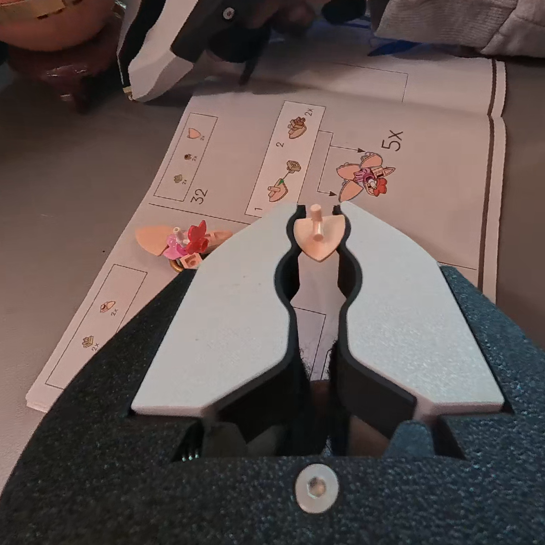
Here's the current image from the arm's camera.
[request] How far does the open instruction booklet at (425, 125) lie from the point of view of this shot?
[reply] Roughly 0.187 m
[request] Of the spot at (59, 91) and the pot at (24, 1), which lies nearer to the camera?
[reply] The pot at (24, 1)
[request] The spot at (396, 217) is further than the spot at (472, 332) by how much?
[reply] Roughly 0.098 m
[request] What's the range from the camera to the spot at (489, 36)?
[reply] Roughly 0.187 m
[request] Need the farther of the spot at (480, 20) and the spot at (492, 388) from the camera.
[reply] The spot at (480, 20)
